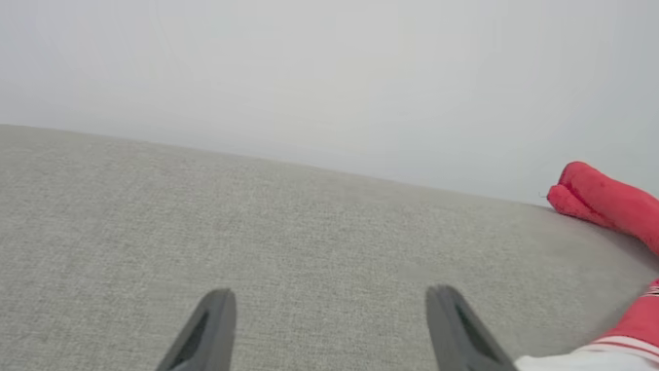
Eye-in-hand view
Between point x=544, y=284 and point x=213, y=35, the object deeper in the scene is point x=213, y=35.
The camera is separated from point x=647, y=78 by 55.6 cm.
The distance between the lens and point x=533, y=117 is 57.3 cm.
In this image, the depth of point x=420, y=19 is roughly 52.2 cm.
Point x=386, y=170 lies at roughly 59.6 cm from the camera.
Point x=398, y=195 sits 39.9 cm from the camera.
